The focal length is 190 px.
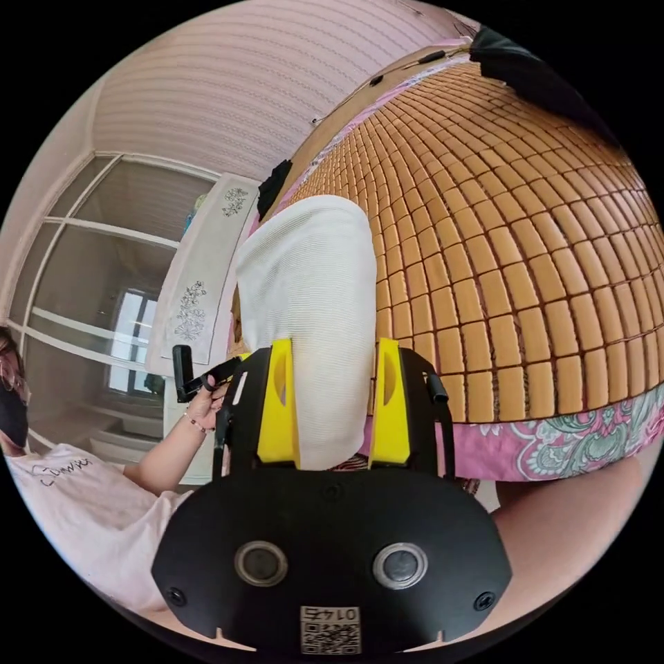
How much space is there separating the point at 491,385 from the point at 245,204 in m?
2.045

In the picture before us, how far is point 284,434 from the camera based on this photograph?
0.213 ft

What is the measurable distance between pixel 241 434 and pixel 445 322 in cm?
17.5

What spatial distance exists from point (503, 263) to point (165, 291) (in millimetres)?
1610

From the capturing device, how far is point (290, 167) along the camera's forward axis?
1.113 m

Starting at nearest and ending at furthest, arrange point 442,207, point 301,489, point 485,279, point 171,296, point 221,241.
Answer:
point 301,489 → point 485,279 → point 442,207 → point 171,296 → point 221,241

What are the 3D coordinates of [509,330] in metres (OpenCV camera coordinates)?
(0.135, -0.007, 0.114)

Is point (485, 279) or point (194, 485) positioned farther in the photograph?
point (194, 485)

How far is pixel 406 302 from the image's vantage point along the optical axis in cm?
19.9

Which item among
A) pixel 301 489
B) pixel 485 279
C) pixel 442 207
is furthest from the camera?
pixel 442 207

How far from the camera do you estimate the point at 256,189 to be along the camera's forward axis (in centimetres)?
148.8

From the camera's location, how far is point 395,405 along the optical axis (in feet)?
0.247

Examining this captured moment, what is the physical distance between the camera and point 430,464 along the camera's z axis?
0.176 feet

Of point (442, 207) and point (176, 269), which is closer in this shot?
point (442, 207)

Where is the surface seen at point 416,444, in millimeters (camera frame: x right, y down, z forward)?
(30, 38, 61)

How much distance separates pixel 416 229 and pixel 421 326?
123 millimetres

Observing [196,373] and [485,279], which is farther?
[196,373]

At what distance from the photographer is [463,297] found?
5.90 inches

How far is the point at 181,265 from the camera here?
109.6 cm

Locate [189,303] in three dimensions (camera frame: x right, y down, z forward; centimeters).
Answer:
(-100.1, -25.0, 111.0)

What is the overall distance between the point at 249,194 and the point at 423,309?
6.726 ft

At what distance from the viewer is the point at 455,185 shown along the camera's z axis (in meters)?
0.160
